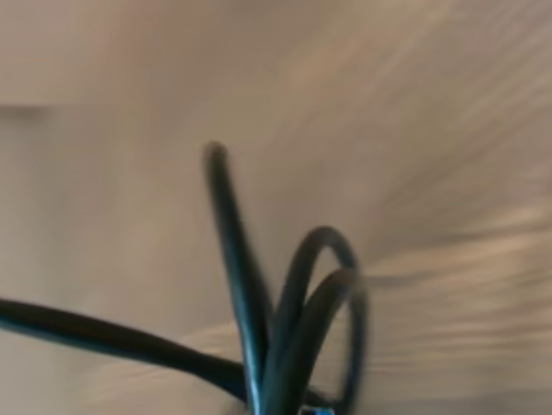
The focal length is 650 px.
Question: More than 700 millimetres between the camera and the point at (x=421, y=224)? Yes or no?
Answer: No

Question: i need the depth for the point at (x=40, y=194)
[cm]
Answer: 99.6 centimetres

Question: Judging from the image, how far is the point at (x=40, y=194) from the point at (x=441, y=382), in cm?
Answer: 82.9 centimetres

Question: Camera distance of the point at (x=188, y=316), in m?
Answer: 0.547 metres

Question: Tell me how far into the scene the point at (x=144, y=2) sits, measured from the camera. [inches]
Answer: 23.0 inches

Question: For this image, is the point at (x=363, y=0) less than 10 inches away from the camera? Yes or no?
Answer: No

